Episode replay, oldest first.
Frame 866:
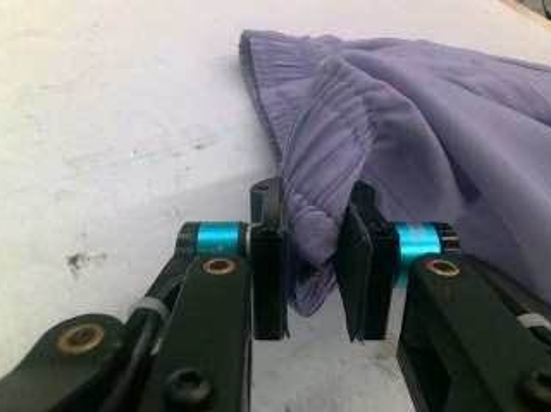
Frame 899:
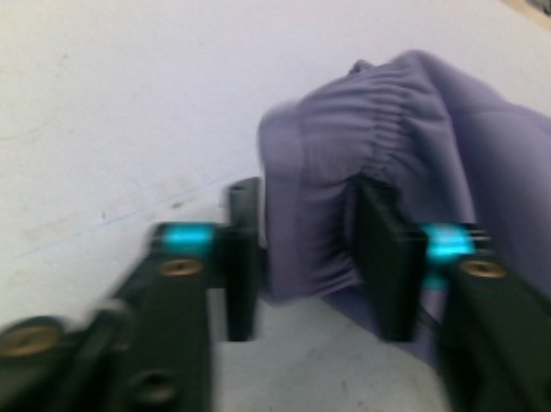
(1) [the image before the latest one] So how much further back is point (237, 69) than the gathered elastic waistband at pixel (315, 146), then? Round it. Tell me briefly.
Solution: It's 0.12 m farther away.
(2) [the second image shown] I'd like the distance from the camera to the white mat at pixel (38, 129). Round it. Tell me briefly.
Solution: I'd say 0.17 m.
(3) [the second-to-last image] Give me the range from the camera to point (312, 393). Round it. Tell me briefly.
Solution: About 0.12 m from the camera.
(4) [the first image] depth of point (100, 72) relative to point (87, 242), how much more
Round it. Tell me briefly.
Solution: I'd say 0.06 m.
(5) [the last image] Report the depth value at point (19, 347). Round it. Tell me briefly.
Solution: 0.06 m, roughly.
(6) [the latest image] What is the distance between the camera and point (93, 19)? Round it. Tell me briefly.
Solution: Close to 0.23 m.
